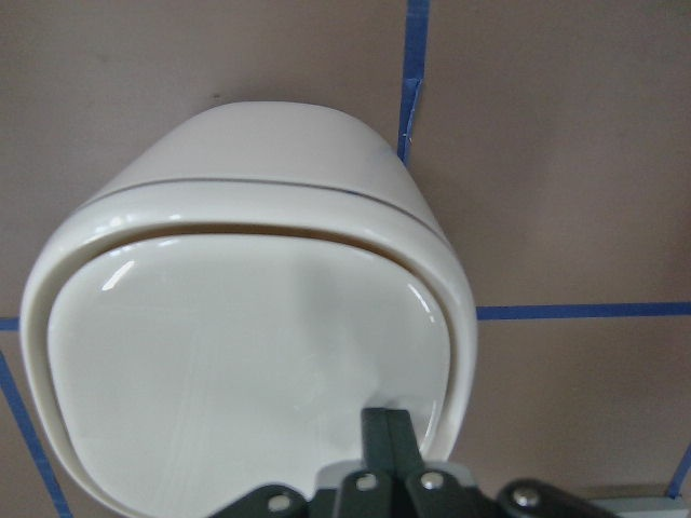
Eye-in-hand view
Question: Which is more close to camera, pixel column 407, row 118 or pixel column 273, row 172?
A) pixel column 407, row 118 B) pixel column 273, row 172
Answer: B

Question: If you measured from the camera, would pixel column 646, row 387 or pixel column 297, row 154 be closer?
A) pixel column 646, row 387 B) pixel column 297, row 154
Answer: B

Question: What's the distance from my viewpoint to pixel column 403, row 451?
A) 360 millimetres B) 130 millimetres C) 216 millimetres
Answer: B

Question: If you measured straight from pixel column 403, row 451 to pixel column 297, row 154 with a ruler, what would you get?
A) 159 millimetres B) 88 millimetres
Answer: B

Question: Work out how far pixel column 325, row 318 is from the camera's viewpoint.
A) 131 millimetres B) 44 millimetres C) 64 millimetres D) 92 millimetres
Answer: A

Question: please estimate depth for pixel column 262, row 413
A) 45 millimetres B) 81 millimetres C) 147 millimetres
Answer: C

